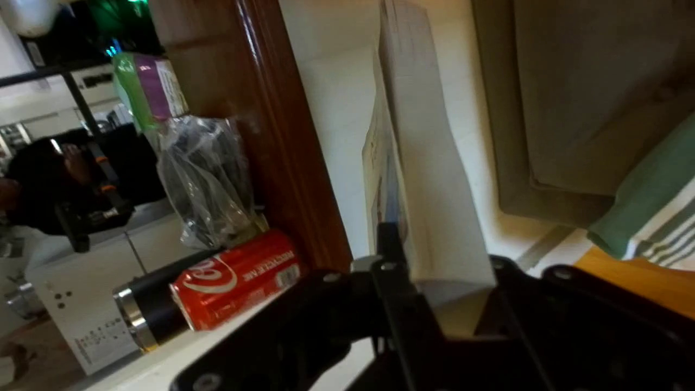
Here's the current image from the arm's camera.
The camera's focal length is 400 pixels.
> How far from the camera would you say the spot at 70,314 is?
It's 209.9 centimetres away.
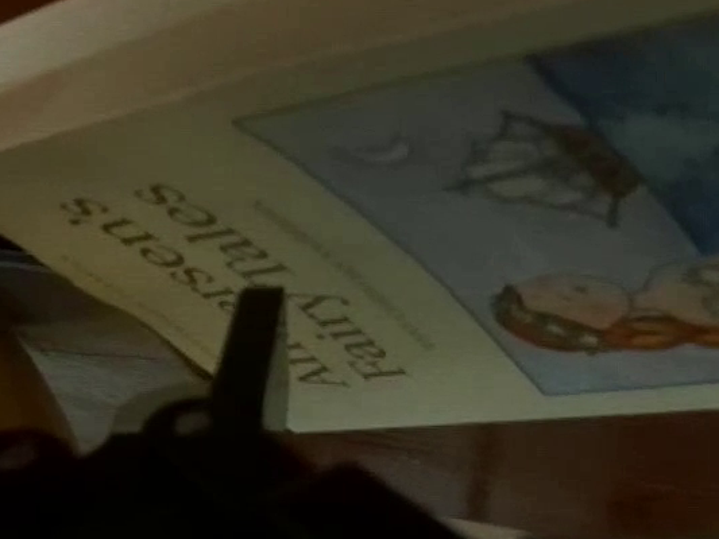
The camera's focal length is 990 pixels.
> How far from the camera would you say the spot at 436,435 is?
It's 27.5 centimetres away.
